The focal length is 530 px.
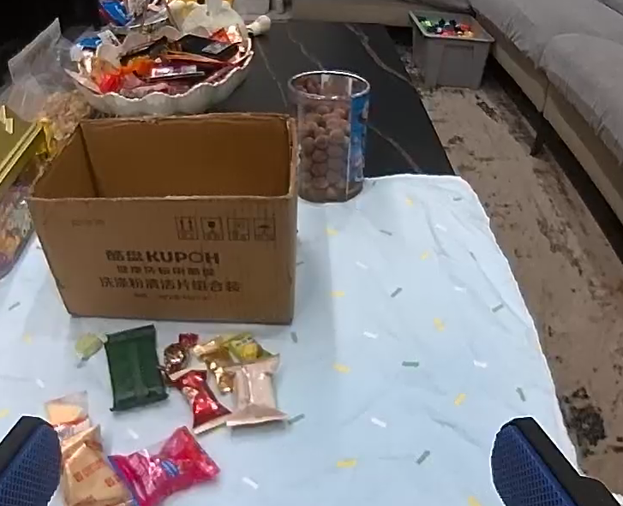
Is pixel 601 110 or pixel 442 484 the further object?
pixel 601 110

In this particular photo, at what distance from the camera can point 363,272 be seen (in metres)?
0.558

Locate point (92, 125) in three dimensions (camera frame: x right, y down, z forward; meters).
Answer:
(-0.229, -0.135, 0.510)

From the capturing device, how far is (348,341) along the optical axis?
0.489 meters

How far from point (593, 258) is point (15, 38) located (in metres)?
2.279

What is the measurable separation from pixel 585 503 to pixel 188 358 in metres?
0.426

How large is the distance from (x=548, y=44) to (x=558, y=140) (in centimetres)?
39.3

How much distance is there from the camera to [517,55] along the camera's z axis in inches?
60.34

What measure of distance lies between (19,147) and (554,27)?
138.8 cm

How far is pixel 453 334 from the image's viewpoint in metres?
0.494

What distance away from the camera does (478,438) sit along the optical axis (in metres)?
0.408

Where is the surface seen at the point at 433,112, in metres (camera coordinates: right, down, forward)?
(0.410, -0.468, 1.694)

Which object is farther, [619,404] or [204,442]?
[619,404]

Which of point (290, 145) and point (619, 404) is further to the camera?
point (619, 404)

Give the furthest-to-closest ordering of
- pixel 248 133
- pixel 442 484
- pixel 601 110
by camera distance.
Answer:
1. pixel 601 110
2. pixel 248 133
3. pixel 442 484

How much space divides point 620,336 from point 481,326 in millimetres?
710

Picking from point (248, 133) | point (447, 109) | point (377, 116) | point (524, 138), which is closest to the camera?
point (248, 133)

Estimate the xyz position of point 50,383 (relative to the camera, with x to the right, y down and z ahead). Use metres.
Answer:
(-0.242, 0.122, 0.440)

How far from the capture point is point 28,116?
0.704 m

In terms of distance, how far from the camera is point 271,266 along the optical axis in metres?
0.447

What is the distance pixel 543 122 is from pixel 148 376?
1439 millimetres

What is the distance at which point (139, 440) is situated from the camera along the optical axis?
1.324 ft

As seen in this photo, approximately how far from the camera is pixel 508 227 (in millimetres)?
1250
